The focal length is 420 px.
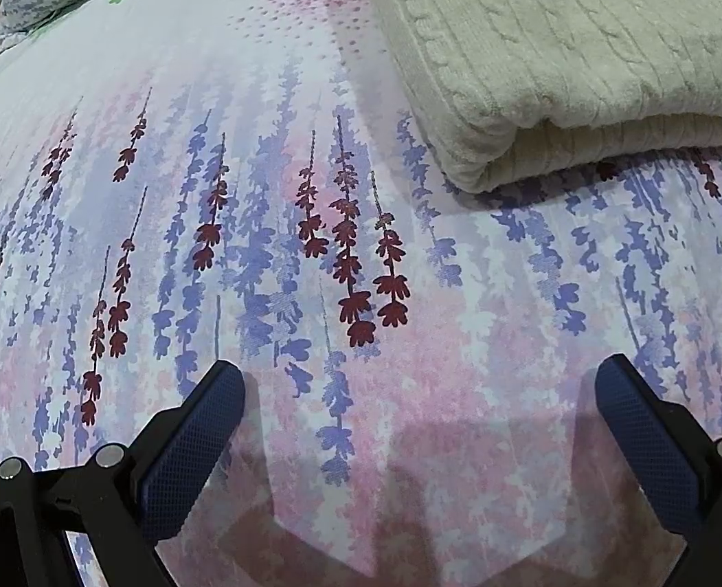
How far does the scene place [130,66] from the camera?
0.195 metres

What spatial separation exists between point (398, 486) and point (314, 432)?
2.7 centimetres

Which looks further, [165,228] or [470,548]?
[165,228]

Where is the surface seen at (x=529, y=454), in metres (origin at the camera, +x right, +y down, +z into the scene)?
(0.045, 0.046, 0.106)

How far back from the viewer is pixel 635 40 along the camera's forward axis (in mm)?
108

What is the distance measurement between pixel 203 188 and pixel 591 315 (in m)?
0.144

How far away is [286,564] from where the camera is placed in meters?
0.102

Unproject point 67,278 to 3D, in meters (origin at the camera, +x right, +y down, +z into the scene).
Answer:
(-0.121, -0.002, 0.144)

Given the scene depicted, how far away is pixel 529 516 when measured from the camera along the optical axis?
0.100 m

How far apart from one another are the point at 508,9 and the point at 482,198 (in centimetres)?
6.9

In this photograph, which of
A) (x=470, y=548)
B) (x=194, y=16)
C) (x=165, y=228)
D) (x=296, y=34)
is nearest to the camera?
(x=470, y=548)

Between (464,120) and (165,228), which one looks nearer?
(464,120)

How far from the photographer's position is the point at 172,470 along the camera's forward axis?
0.080 metres

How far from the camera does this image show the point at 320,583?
3.90 inches

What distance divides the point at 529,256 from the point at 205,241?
0.110m

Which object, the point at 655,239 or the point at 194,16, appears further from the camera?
the point at 194,16

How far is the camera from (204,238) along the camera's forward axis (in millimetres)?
143

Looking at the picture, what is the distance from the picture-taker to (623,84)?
106 mm

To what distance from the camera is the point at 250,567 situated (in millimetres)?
102

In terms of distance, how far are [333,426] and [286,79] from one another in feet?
0.474

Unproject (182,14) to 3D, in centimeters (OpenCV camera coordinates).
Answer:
(-12.3, -17.1, 21.2)

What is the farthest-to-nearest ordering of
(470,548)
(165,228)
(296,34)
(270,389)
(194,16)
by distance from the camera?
(194,16), (296,34), (165,228), (270,389), (470,548)

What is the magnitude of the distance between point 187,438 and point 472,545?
0.255 feet
